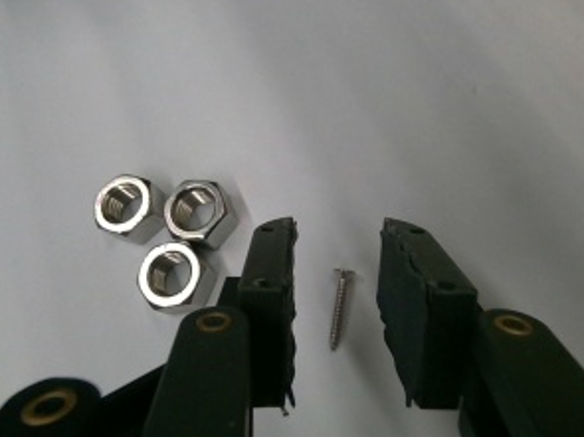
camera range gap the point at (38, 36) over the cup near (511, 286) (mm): cup not visible
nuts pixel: (149, 218)
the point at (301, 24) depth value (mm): 173
